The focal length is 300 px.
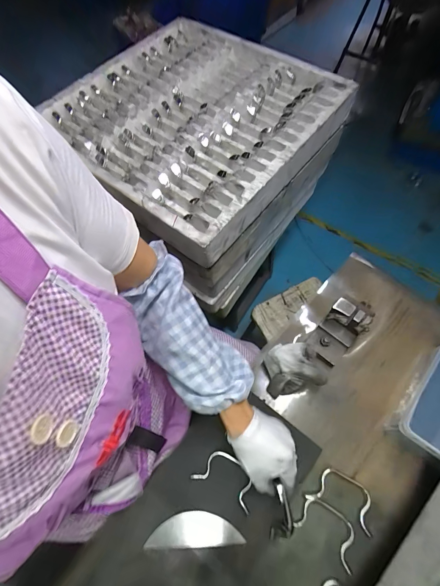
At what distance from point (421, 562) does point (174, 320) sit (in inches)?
14.44

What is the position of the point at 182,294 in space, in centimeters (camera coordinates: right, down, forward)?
(-5.2, 0.3, 41.0)

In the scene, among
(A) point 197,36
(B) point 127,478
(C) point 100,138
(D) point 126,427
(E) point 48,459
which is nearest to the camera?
(E) point 48,459

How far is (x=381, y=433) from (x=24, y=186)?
566mm

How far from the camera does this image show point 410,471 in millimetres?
454

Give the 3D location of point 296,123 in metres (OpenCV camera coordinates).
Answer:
(0.159, -0.354, 0.617)

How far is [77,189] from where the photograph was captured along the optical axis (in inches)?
9.93

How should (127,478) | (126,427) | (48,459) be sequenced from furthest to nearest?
(127,478)
(126,427)
(48,459)

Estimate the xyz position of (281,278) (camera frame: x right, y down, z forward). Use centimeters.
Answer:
(30.1, -7.0, 145.8)

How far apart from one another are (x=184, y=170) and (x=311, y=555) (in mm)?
668

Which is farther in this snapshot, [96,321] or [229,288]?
[229,288]

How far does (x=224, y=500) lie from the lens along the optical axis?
1.423ft

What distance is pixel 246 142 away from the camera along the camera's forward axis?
63.1 cm

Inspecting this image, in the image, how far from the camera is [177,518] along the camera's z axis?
0.439 metres

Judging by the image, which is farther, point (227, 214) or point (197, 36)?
point (197, 36)

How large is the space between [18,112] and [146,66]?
0.706 m

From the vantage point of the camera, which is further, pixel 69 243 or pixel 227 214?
pixel 227 214

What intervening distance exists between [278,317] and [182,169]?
573mm

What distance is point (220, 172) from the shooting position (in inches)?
23.38

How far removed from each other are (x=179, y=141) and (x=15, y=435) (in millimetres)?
575

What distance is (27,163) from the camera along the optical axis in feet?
0.677

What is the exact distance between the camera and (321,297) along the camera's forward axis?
572 mm

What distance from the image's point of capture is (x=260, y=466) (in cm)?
38.2
